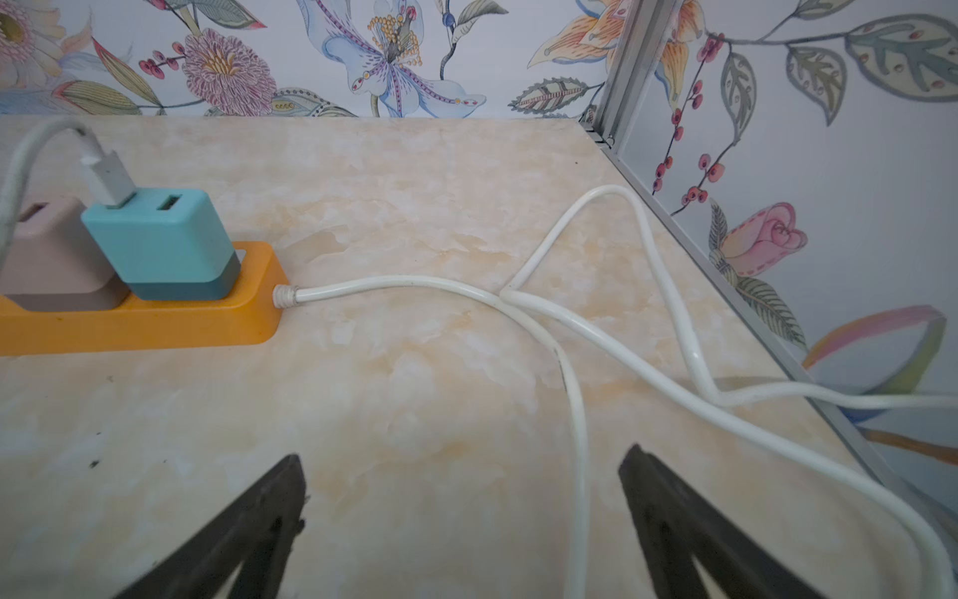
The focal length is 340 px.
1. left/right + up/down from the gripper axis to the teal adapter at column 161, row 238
left: 5.4 in, up: 1.6 in
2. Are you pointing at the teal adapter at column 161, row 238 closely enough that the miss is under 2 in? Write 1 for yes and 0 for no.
0
